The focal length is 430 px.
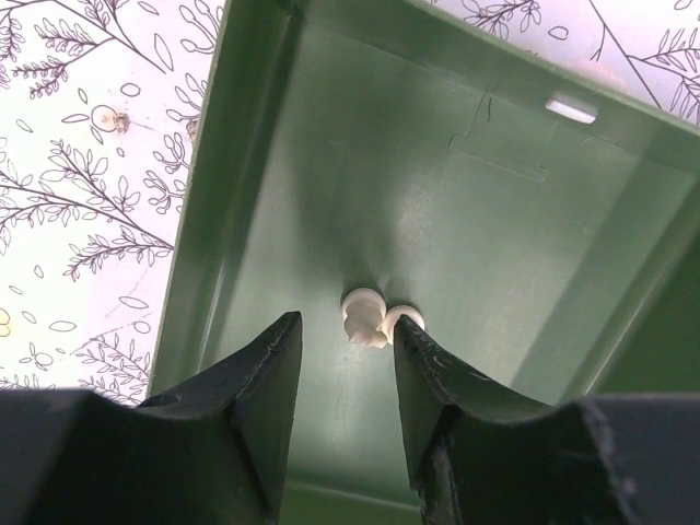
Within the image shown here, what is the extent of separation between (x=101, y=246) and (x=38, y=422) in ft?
0.49

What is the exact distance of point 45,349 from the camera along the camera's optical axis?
17.6 cm

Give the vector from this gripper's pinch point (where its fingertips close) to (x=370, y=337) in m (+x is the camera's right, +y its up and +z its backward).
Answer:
(0.008, -0.006, -0.001)

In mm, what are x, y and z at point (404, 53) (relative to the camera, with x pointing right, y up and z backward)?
(17, 71, -141)

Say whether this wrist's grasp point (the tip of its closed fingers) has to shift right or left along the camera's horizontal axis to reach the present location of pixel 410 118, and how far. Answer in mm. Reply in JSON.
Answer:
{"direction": "right", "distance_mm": 23}

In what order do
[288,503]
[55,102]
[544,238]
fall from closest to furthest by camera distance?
[55,102], [544,238], [288,503]

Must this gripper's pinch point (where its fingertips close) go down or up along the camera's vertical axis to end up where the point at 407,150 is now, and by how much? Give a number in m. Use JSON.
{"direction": "up", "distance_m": 0.062}

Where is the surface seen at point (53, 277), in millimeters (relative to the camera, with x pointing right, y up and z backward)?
(-117, -4, -166)

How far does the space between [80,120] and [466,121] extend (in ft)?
0.45

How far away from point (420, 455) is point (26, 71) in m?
0.17

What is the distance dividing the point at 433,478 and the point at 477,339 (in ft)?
0.38

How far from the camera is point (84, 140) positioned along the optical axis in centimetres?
14.9

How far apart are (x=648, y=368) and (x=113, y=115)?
227mm

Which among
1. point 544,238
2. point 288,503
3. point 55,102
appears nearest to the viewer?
point 55,102

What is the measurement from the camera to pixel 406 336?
0.12 metres

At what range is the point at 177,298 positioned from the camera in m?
0.12

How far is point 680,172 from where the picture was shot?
164 mm

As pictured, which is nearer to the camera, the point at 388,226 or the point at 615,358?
the point at 388,226

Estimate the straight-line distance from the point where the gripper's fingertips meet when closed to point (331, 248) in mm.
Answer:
32

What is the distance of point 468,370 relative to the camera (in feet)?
0.31

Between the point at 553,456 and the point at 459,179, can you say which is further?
the point at 459,179

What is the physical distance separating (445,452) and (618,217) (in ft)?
0.48

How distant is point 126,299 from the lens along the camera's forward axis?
6.71 inches

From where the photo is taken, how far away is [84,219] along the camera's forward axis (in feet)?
0.52

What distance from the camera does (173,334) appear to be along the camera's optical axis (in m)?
0.13

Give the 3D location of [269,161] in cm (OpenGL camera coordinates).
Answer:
(-3.0, 3.8, -15.4)

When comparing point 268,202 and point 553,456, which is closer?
point 553,456
